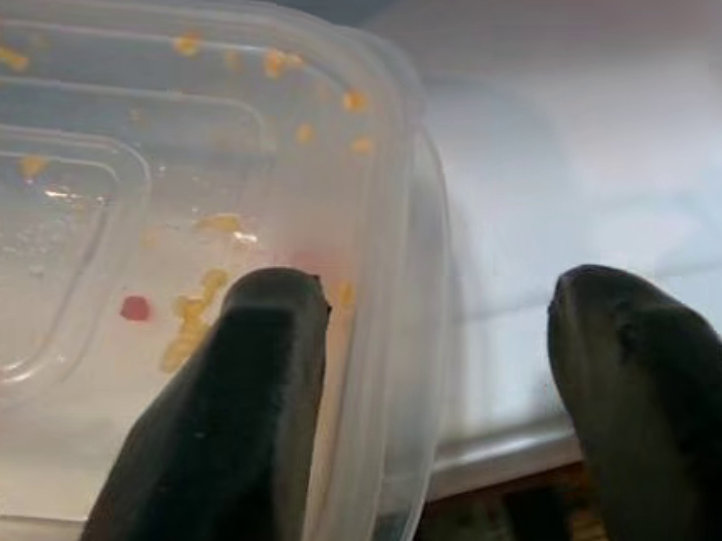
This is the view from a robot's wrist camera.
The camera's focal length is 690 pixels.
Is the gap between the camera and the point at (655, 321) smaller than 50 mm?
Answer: Nope.
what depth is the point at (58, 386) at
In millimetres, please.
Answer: Roughly 137 mm.
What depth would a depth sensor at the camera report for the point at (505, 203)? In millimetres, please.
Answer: Roughly 176 mm.
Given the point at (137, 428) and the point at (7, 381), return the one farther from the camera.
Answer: The point at (7, 381).
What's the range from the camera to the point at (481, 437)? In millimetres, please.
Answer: Roughly 137 mm.
